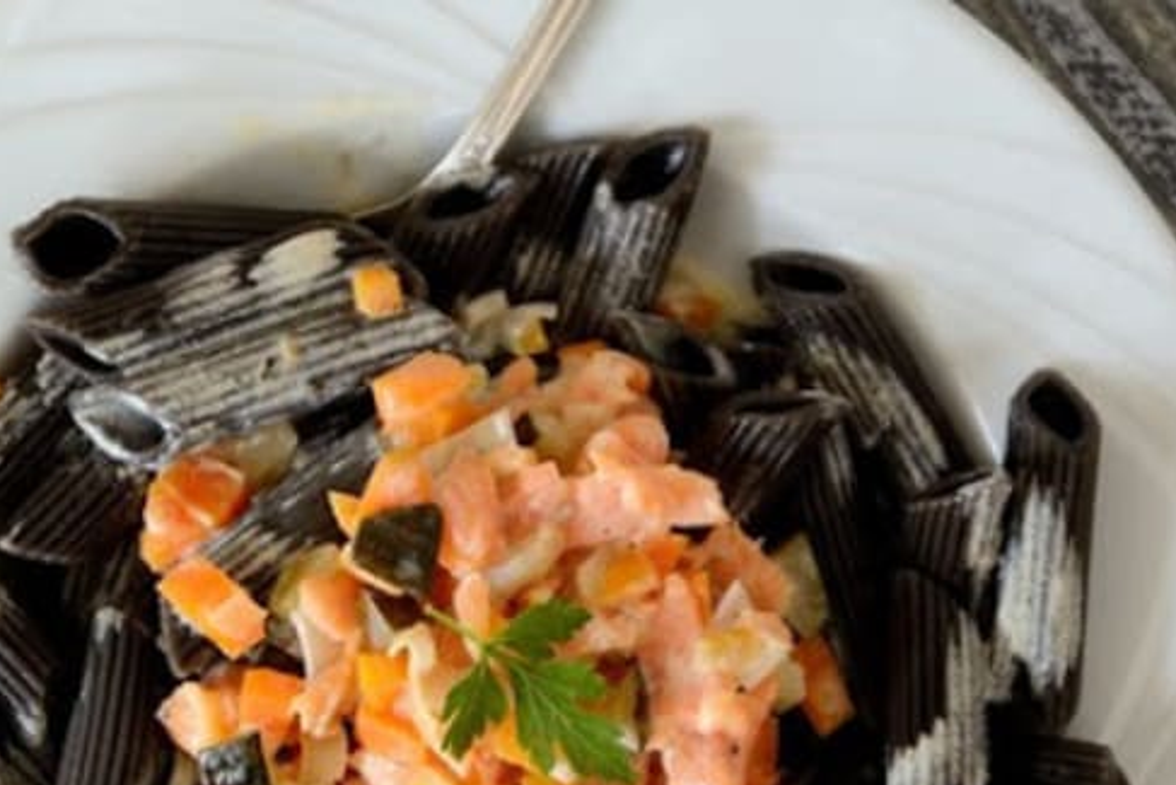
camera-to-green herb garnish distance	0.500m
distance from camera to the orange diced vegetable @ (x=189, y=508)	0.528m
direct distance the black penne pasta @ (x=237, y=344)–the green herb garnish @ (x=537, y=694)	0.070m
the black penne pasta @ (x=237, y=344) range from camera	0.526m
